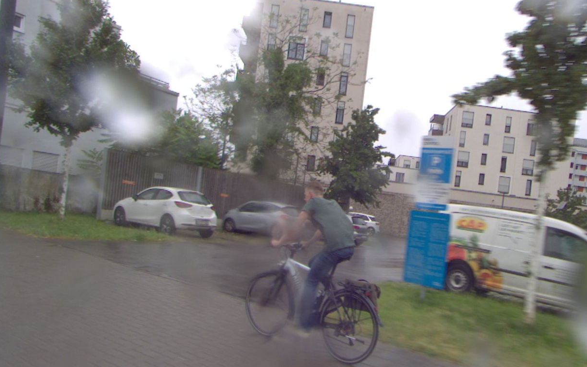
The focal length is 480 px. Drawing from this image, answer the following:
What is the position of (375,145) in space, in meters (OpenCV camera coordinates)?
(4.48, -1.98, 25.83)

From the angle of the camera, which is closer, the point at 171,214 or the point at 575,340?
the point at 575,340

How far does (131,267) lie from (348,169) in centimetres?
1661

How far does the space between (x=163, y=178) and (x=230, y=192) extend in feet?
12.0

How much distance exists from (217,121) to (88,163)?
20.6 ft

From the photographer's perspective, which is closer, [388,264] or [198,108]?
[388,264]

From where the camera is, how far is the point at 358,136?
25.7 metres

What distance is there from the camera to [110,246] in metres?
11.5

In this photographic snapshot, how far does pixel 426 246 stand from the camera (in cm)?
775

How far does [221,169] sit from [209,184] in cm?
483

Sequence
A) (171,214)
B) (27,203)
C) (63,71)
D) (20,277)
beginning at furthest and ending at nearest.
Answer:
(27,203) → (171,214) → (63,71) → (20,277)

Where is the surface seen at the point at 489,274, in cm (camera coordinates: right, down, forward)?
(380, 168, 875)

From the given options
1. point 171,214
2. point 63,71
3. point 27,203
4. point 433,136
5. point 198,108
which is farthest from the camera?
point 433,136

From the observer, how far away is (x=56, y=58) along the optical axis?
13909 mm

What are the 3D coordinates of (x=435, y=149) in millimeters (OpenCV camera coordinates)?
(23513, -5334, 77263)

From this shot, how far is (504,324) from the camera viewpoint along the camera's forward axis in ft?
20.8

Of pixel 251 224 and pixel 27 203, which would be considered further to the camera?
pixel 251 224

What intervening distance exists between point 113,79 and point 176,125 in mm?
6431

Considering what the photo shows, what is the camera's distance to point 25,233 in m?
12.3

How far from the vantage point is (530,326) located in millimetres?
6107

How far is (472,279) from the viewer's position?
896 cm

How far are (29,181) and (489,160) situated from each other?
6315 cm

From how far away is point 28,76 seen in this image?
544 inches
